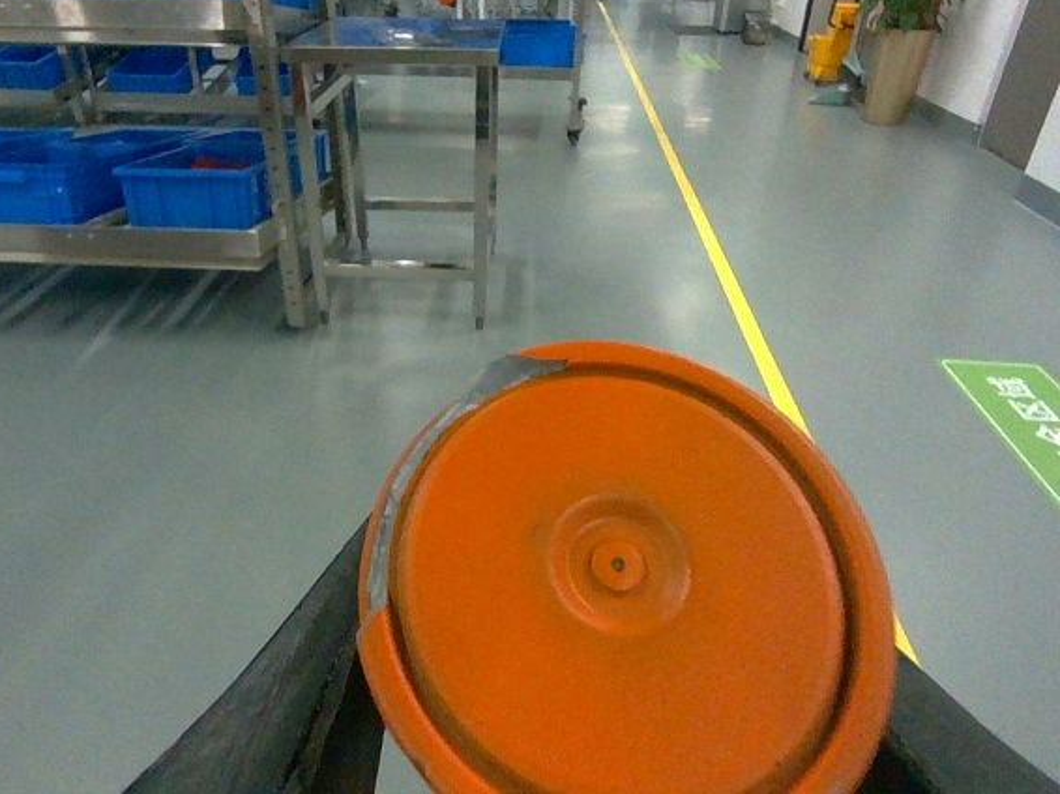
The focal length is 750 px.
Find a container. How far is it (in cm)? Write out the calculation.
Pixel: (613, 545)
Edges: (360, 568), (883, 568)
Span in the image = 883 - 360 = 523 px
Real span ≈ 4.6 cm
Depth = focal length · real span / span in the image = 750 · 4.6 / 523 = 6.6 cm
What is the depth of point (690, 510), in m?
0.067
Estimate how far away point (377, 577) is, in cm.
6.8
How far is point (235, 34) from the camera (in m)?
1.754
